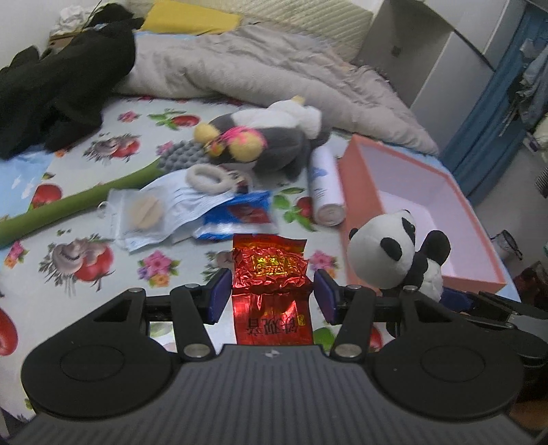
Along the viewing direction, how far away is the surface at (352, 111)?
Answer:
The camera sees the surface at (352, 111) at a depth of 73.1 cm.
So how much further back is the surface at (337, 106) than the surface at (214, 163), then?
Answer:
Taking the surface at (214, 163) as the reference, the surface at (337, 106) is farther away by 27.9 cm.
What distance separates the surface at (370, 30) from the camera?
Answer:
The surface at (370, 30) sits 157.5 cm from the camera.
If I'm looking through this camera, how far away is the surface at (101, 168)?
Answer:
The surface at (101, 168) is at a depth of 39.2 cm.
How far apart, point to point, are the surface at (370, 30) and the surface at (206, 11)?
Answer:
Measured point to point, the surface at (370, 30) and the surface at (206, 11) are 128.5 cm apart.
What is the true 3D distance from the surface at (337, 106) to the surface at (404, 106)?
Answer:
Between the surface at (337, 106) and the surface at (404, 106), the distance is 63.1 cm.
